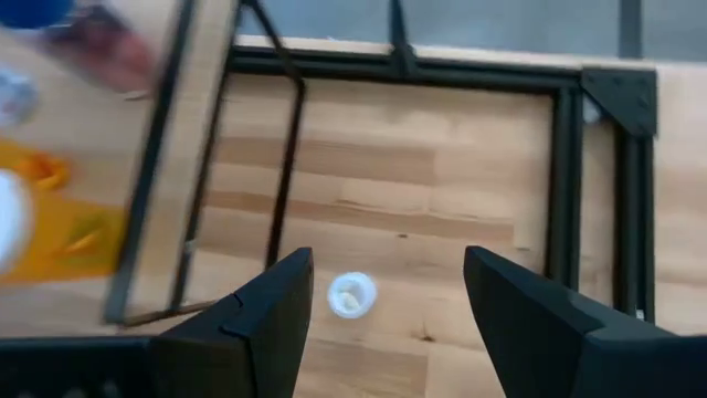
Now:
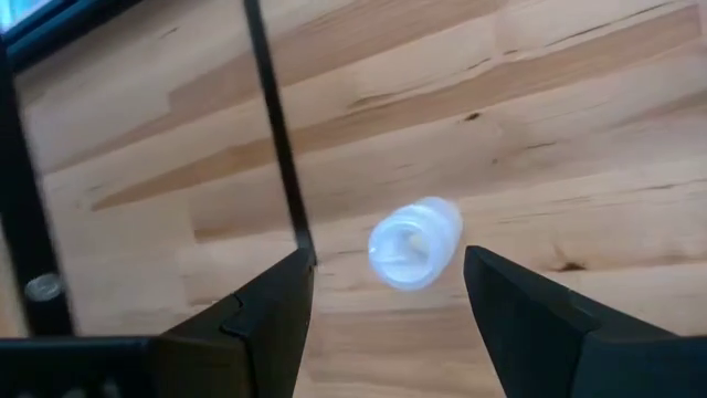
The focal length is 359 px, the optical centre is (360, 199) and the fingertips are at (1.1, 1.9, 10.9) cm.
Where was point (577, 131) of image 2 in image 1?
[452, 264]
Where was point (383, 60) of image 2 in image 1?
[364, 184]
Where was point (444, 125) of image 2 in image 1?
[386, 234]
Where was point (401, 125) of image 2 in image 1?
[361, 224]
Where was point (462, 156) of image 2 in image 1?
[389, 255]
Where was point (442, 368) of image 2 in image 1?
[336, 388]
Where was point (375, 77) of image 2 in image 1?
[355, 191]
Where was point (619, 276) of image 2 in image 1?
[450, 351]
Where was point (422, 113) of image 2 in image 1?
[376, 222]
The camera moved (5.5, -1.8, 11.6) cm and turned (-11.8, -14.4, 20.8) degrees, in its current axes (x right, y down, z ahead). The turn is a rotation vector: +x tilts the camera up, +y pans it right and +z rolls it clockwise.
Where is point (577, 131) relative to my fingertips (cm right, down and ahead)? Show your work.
In image 1: (452, 264)
Lens distortion: small, but the point shifts too little to triangulate reliably
Estimated depth ≈ 17.2 cm
Right of the camera = (x - centre x) × depth / focal length = (577 - 360) × 17.2 / 359 = 10.4 cm
Down from the camera = (y - centre y) × depth / focal length = (131 - 199) × 17.2 / 359 = -3.3 cm
Offset = (right, down, depth) - fingertips = (10.4, -3.3, 17.2) - (1.1, 1.9, 10.9) = (9.3, -5.2, 6.3) cm
If I closed now, would that point be between the fingertips? no
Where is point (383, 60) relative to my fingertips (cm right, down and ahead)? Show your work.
In image 1: (364, 184)
Lens distortion: small
Without the rotation = (364, 184) rotated by (11.8, 14.4, -20.8) degrees = (436, 90)
Parallax in x = 436 - 383 = 53 px
Pixels from centre = 436 - 360 = 76 px
Depth = (focal length × move right - pixels from centre × move ahead) / parallax = (359 × 5.5 - 76 × 11.6) / 53 = (1974.5 - 881.6) / 53 = 1092.9 / 53 = 20.6 cm
Right of the camera = (x - centre x) × depth / focal length = (383 - 360) × 20.6 / 359 = 1.3 cm
Down from the camera = (y - centre y) × depth / focal length = (60 - 199) × 20.6 / 359 = -8.0 cm
Offset = (right, down, depth) - fingertips = (1.3, -8.0, 20.6) - (1.1, 1.9, 10.9) = (0.2, -9.9, 9.7) cm
If I closed now, would that point be between the fingertips? no
